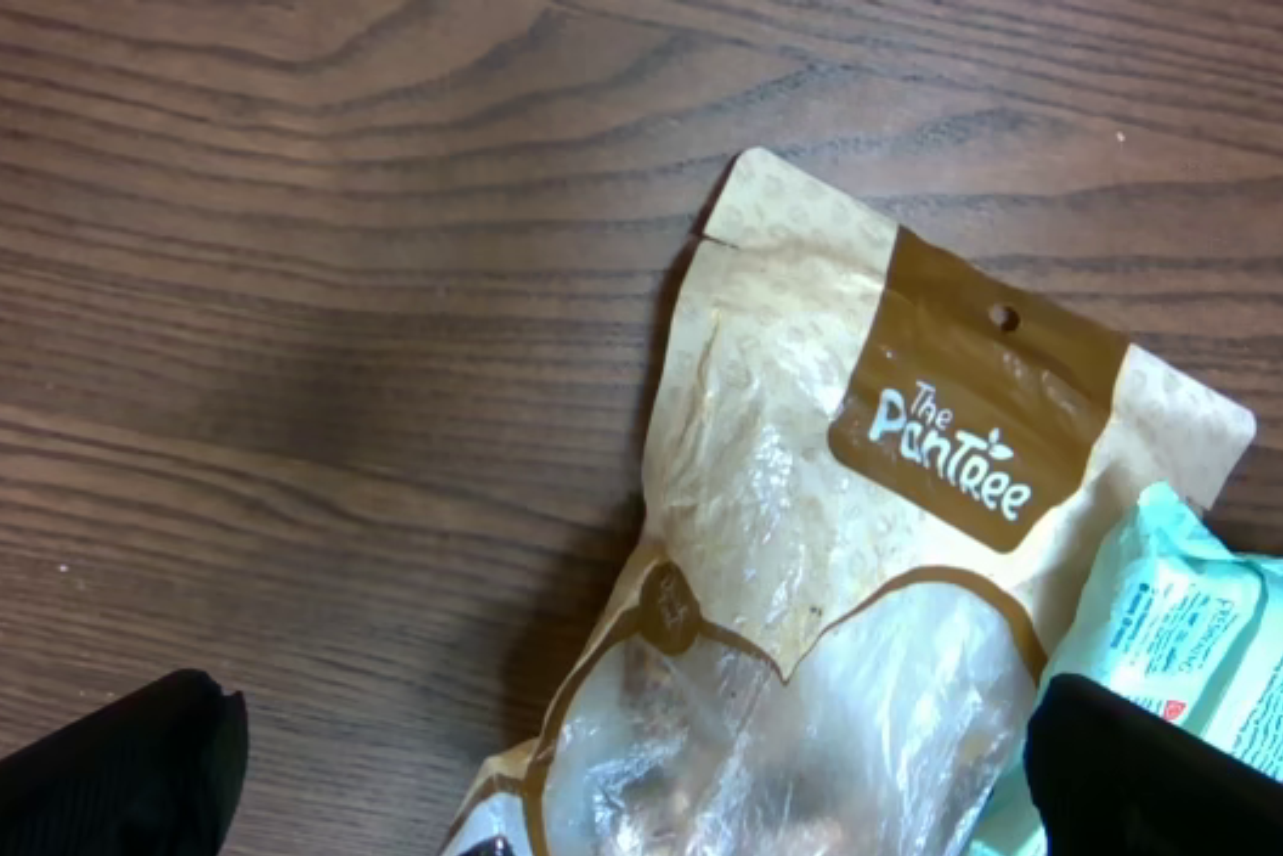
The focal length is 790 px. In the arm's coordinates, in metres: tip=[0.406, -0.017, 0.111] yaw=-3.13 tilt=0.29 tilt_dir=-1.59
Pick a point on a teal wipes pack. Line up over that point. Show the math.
Teal wipes pack: at (1228, 635)
Where the gripper would land: (601, 494)
Offset right in the picture ≈ 0.146 m
Offset up in the picture ≈ -0.024 m
Picture right, in the arm's axes = (cos(yaw), sin(yaw)) = (cos(-3.13), sin(-3.13)) = (-1.000, -0.012)
Picture up, in the arm's axes = (-sin(yaw), cos(yaw)) = (0.012, -1.000)
Move = offset right × picture right + offset up × picture up = 0.146 × (-1.000, -0.012) + (-0.024) × (0.012, -1.000) = (-0.146, 0.022) m
New position = tip + move = (0.406, -0.017) + (-0.146, 0.022) = (0.260, 0.005) m
Distance to move = √((-0.146)² + 0.022²) = 0.148 m
Lined up before the move (within 0.02 m)? 0.148 ≥ 0.02, so no
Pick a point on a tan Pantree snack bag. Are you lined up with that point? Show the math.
Tan Pantree snack bag: at (914, 429)
Where the gripper would land: (601, 494)
Offset right in the picture ≈ 0.072 m
Offset up in the picture ≈ 0.022 m
Picture right, in the arm's axes = (cos(yaw), sin(yaw)) = (cos(-3.13), sin(-3.13)) = (-1.000, -0.012)
Picture up, in the arm's axes = (-sin(yaw), cos(yaw)) = (0.012, -1.000)
Move = offset right × picture right + offset up × picture up = 0.072 × (-1.000, -0.012) + 0.022 × (0.012, -1.000) = (-0.072, -0.023) m
New position = tip + move = (0.406, -0.017) + (-0.072, -0.023) = (0.334, -0.040) m
Distance to move = √((-0.072)² + (-0.023)²) = 0.076 m
Lined up (within 0.02 m)? 0.076 ≥ 0.02, so no
